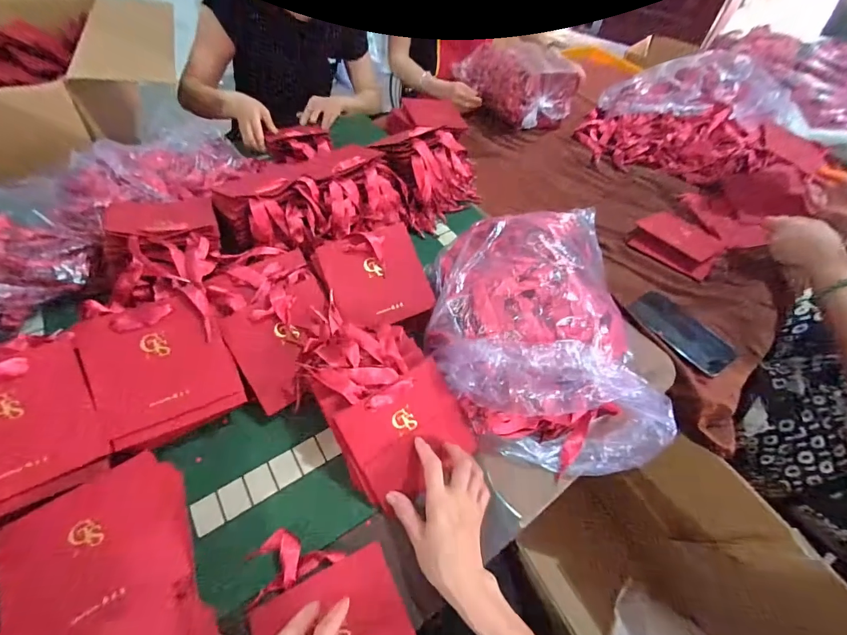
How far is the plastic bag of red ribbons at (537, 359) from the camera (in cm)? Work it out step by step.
Edge pixels: (487, 218), (591, 475)
Real size: about 39.8 cm
Apparent size = sqrt((591 - 487)^2 + (475 - 218)^2) = 277 px
Focal length: about 380 px
Distance = focal length * real size / apparent size = 380 * 39.8 / 277 = 54.6 cm
